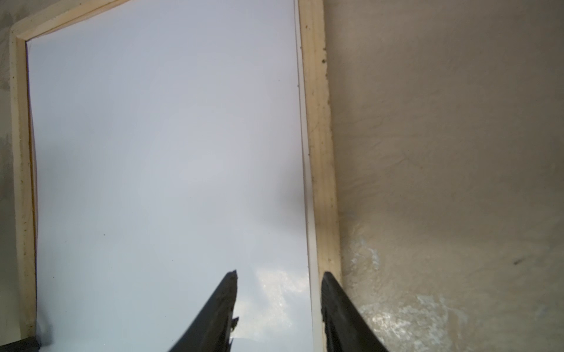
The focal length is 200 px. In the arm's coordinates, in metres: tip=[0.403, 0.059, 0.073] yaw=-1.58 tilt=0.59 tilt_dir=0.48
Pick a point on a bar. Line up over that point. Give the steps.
Bar: at (319, 122)
Where the gripper would land: (298, 250)
Offset right in the picture ≈ 0.017 m
Offset up in the picture ≈ 0.082 m
Picture right, in the arm's axes = (cos(yaw), sin(yaw)) = (cos(-1.58), sin(-1.58)) = (-0.009, -1.000)
Picture up, in the arm's axes = (-sin(yaw), cos(yaw)) = (1.000, -0.009)
Move = offset right * picture right + offset up * picture up = 0.017 * (-0.009, -1.000) + 0.082 * (1.000, -0.009) = (0.082, -0.018) m
Goal = tip + move = (0.403, 0.059) + (0.082, -0.018) = (0.485, 0.041) m
Distance to move = sqrt(0.082^2 + (-0.018)^2) = 0.084 m
Lined up before the move (within 0.02 m)? 0.084 >= 0.02, so no
